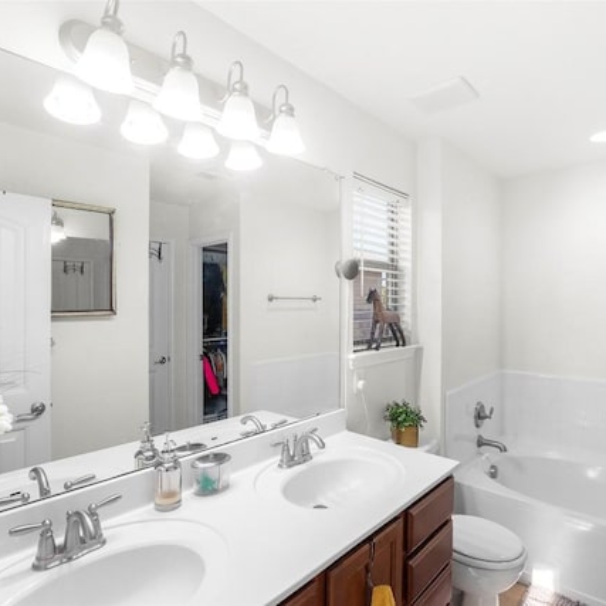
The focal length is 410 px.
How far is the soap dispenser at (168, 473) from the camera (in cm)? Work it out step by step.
Edge pixels: (167, 436), (167, 511)
Actual span: about 21.5 cm
Span in pixels = 511 - 436 = 75 px
Distance = focal length * actual span / span in pixels = 410 * 21.5 / 75 = 117.5 cm
